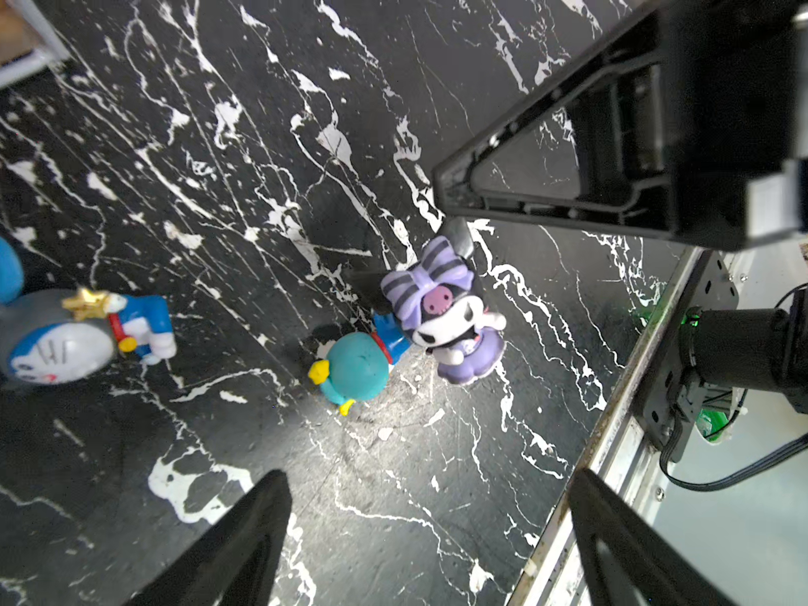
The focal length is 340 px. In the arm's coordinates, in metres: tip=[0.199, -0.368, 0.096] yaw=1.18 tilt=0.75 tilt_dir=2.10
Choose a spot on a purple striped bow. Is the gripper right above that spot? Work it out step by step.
Purple striped bow: at (440, 268)
Where the gripper would land: (347, 420)
Error right in the image ≈ 0.015 m
Error up in the image ≈ 0.063 m
Image right, in the arm's axes = (cos(yaw), sin(yaw)) = (cos(1.18), sin(1.18)) = (0.381, 0.925)
Image up, in the arm's axes = (-sin(yaw), cos(yaw)) = (-0.925, 0.381)
Move = error right × image right + error up × image up = 0.015 × (0.381, 0.925) + 0.063 × (-0.925, 0.381) = (-0.053, 0.038) m
New position = tip + move = (0.199, -0.368) + (-0.053, 0.038) = (0.146, -0.330) m
Length of the move = √((-0.053)² + 0.038²) = 0.065 m
Lined up (within 0.02 m)? 0.065 ≥ 0.02, so no
